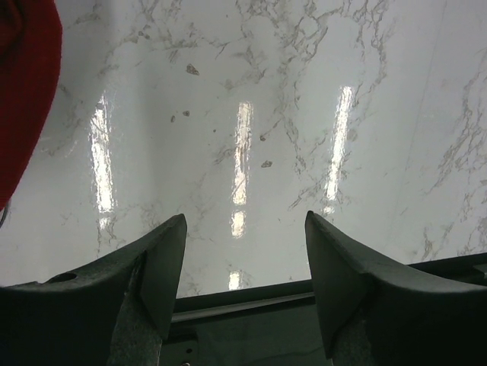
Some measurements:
How far must I push the gripper forward so the fingertips line up with the red cloth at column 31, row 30? A rough figure will do.

5 cm

What's the sideways correction so the jaws line up with the red cloth? A rough figure will do.

left: 9 cm

